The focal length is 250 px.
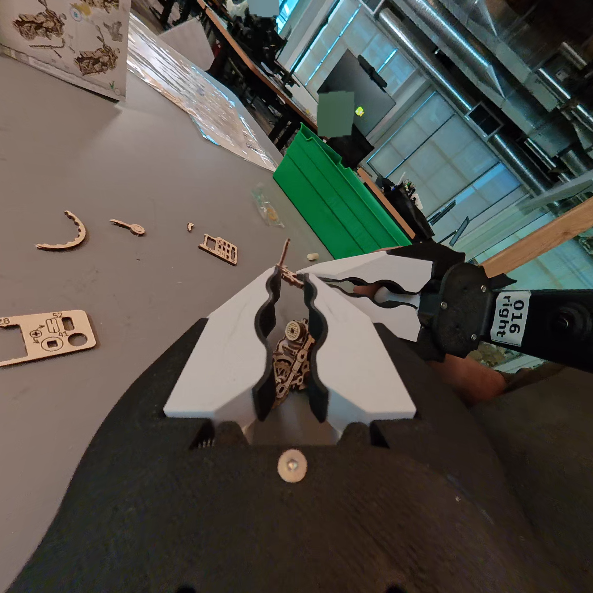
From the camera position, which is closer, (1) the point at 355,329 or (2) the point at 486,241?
(1) the point at 355,329

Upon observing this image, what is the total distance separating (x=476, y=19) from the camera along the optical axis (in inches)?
127.64

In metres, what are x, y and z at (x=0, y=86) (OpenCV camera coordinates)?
(-0.210, -0.149, 0.176)

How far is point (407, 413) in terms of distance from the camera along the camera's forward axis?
64 millimetres

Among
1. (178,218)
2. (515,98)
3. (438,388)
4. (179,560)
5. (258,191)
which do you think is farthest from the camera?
(515,98)

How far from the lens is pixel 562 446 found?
17.0 centimetres

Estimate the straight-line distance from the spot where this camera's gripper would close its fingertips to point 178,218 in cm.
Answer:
14.3

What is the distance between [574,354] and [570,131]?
526.0 cm

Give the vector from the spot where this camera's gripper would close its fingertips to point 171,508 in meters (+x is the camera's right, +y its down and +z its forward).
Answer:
(-0.022, 0.052, -0.108)

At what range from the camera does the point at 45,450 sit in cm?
9.6

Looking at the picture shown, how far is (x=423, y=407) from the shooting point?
0.215 feet

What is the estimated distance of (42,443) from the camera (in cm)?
9.6

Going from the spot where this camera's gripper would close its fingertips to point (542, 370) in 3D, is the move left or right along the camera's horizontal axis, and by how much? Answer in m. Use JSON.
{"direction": "right", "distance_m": 0.257}

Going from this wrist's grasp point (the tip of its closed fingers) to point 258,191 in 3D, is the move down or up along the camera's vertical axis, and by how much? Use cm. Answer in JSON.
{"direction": "up", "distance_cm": 14.6}

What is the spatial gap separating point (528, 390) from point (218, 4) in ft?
15.622

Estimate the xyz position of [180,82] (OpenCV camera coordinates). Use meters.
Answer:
(-0.201, -0.373, 0.433)

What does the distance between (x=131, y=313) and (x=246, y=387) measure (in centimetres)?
11.7

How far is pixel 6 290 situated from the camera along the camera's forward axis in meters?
0.115

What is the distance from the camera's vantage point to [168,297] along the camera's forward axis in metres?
0.171

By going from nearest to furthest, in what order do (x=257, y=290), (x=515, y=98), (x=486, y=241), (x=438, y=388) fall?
(x=438, y=388) → (x=257, y=290) → (x=515, y=98) → (x=486, y=241)

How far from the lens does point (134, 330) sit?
0.144 meters

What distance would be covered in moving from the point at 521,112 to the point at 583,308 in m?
5.351

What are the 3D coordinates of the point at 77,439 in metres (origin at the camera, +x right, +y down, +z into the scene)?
(-0.091, 0.059, 0.103)

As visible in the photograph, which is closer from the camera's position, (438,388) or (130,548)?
(130,548)

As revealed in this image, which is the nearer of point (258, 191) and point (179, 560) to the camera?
point (179, 560)

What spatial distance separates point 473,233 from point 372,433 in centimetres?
591.1

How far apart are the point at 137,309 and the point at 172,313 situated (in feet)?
0.069
